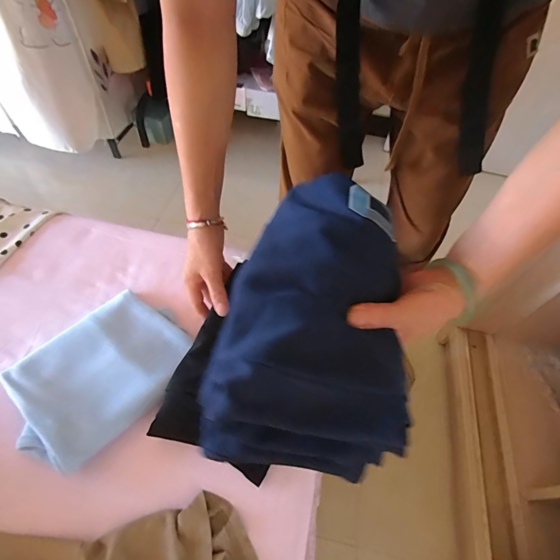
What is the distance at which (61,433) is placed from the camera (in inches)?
14.47

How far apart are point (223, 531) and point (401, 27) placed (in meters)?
0.626

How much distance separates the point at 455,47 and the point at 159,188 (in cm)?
112.4

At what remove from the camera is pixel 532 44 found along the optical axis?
1.465 feet

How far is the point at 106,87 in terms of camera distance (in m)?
1.250

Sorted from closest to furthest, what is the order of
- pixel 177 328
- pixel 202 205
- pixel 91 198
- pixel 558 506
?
pixel 202 205, pixel 177 328, pixel 558 506, pixel 91 198

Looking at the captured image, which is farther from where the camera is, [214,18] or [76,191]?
[76,191]

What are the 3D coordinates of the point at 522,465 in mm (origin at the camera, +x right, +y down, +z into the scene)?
(520, 398, 732)

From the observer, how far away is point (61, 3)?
3.258ft

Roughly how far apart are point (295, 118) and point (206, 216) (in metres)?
0.229

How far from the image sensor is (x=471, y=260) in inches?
12.88

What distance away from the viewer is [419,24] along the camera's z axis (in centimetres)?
42.1

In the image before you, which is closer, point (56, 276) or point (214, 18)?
point (214, 18)

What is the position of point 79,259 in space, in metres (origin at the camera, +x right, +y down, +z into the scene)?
(-0.327, -0.033, 0.557)

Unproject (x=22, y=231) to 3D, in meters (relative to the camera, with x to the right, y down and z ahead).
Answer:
(-0.437, -0.081, 0.577)

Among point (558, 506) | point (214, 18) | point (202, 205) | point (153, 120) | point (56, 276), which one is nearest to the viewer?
point (214, 18)

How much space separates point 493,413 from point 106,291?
0.862 m

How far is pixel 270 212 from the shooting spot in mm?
1815

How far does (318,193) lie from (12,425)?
1.515 ft

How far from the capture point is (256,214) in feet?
5.823

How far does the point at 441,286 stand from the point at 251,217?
1527 mm

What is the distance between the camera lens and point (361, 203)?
1.080 ft

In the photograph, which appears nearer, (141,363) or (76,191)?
(141,363)
